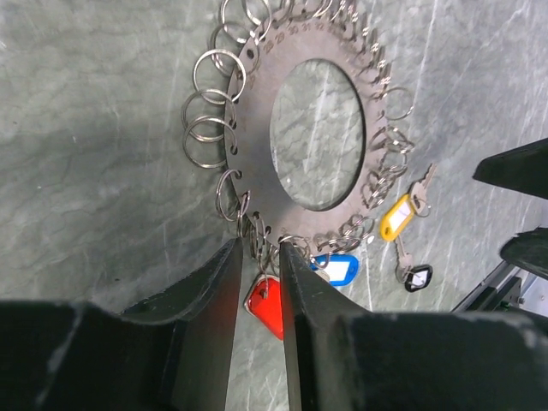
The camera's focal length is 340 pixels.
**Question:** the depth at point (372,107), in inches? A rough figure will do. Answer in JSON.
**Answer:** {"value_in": 9}

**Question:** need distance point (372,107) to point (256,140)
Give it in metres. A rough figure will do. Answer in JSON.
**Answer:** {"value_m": 0.10}

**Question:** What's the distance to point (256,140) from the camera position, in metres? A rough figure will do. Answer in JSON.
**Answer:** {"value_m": 0.17}

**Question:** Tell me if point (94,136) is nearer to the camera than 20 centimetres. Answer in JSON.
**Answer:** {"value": true}

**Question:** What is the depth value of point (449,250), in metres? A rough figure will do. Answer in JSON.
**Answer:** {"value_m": 0.35}

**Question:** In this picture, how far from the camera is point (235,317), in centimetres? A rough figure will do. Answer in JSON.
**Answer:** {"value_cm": 14}

